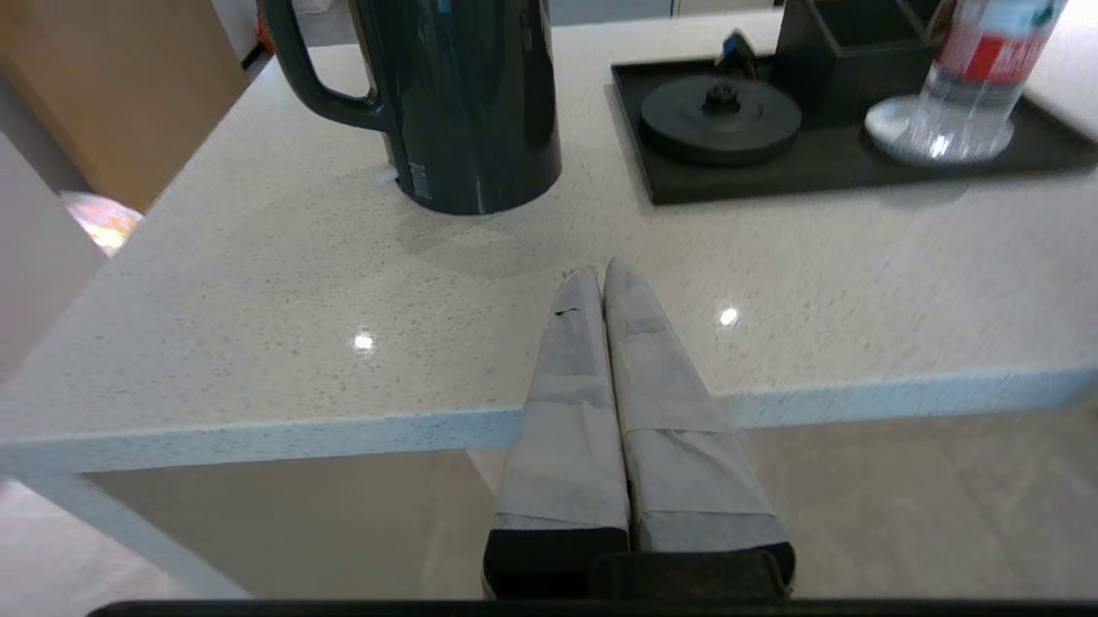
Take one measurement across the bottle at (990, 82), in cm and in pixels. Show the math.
Real size ≈ 6.6 cm
Endpoints: (936, 57), (1020, 96)
Size in the image = √((1020 − 936)² + (96 − 57)²) = 93 px
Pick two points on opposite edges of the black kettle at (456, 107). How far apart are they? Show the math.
Real size ≈ 17.0 cm
Endpoints: (308, 107), (555, 107)
Size in the image = 555 − 308 = 247 px
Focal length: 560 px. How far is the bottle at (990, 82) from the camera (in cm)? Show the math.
Distance = focal length × real size ÷ size in the image = 560 × 6.6 ÷ 93 = 39.7 cm
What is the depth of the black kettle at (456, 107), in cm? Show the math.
Distance = focal length × real size ÷ size in the image = 560 × 17.0 ÷ 247 = 38.5 cm
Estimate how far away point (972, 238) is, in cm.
39.1
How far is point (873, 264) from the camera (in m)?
0.378
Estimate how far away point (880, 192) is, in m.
0.435
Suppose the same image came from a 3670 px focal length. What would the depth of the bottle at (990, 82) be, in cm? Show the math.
Distance = focal length × real size ÷ size in the image = 3670 × 6.6 ÷ 93 = 260.5 cm
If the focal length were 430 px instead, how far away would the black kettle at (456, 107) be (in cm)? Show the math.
Distance = focal length × real size ÷ size in the image = 430 × 17.0 ÷ 247 = 29.6 cm
